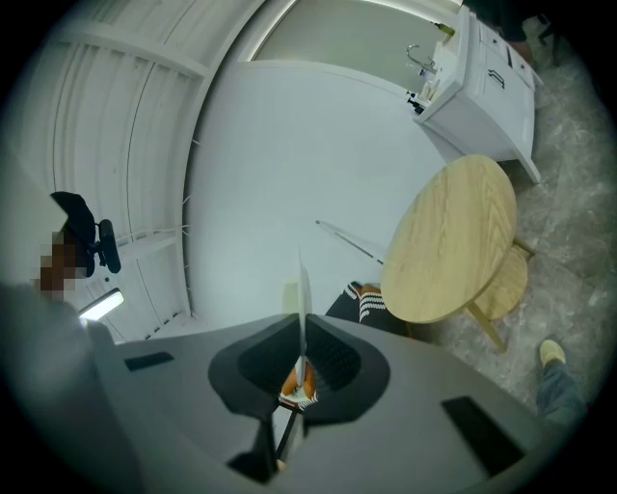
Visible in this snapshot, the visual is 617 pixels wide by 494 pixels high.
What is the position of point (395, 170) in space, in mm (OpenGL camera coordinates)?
(602, 517, -856)

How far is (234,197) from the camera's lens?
126.6 centimetres

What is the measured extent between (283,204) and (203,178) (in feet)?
3.33

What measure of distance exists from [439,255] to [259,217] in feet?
4.14

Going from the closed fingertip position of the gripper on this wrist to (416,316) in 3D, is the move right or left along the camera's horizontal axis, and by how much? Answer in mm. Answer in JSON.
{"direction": "right", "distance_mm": 277}

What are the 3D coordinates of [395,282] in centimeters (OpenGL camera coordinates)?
(31.9, -13.6, -47.9)

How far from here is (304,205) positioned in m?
1.12

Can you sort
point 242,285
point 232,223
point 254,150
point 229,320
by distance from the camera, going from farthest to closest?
point 229,320 → point 242,285 → point 232,223 → point 254,150

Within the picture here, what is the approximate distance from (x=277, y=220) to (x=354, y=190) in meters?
0.67

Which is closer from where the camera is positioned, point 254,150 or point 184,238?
point 254,150

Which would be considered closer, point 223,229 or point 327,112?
point 327,112

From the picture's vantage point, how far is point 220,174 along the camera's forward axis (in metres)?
1.23

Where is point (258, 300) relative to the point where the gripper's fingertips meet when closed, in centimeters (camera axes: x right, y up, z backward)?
(-58.4, -60.6, -151.2)

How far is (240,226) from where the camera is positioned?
1.35m

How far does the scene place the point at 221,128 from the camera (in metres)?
1.07

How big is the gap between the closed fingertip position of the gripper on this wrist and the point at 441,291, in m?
0.35

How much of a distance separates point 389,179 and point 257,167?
1.04 m

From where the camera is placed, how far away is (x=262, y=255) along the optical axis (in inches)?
54.50

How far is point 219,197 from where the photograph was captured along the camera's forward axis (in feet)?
4.31

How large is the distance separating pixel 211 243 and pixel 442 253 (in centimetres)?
195.8

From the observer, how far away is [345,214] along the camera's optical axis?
105.5 cm

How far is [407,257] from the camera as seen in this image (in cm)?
47.8

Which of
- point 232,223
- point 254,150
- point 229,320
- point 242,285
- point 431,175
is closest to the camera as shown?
point 431,175

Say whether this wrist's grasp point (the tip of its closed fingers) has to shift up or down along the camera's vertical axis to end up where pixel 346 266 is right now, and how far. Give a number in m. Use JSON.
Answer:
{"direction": "down", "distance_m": 0.129}

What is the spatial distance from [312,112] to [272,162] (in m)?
0.50

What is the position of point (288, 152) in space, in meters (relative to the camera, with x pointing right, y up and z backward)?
(-0.153, 0.709, -1.008)
